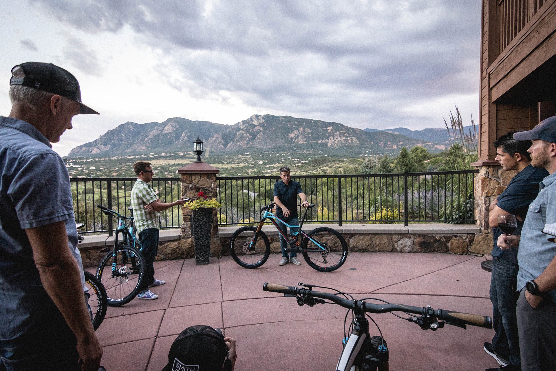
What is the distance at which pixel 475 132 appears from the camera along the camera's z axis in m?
7.79

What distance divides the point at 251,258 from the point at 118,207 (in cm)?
272

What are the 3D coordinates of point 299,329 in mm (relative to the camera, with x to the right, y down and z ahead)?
(223, 1483, 3057)

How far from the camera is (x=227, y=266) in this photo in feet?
17.9

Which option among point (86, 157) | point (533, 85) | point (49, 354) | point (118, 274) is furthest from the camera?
point (86, 157)

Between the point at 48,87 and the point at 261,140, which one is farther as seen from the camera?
the point at 261,140

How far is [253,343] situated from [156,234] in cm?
236

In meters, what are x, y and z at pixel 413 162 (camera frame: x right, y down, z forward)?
(8.43, -1.41, 18.38)

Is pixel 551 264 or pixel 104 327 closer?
pixel 551 264

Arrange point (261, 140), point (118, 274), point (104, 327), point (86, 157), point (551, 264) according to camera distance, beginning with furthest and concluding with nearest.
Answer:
point (261, 140) → point (86, 157) → point (118, 274) → point (104, 327) → point (551, 264)

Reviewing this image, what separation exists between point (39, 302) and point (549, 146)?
8.86 feet

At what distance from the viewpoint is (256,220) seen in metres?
6.79

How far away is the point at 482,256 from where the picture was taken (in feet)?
19.1

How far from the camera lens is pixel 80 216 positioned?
20.6ft

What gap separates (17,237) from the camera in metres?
1.09

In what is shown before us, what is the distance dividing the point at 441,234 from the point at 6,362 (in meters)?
6.58

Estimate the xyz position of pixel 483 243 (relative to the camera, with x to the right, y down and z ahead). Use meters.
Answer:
(4.08, 1.16, 5.89)

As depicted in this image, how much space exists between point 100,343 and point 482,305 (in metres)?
4.35

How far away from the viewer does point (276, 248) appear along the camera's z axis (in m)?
6.28

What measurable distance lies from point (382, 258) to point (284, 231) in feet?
6.50

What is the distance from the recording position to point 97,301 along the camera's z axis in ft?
12.1

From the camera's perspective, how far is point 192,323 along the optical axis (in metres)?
3.25

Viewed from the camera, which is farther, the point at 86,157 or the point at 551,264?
the point at 86,157
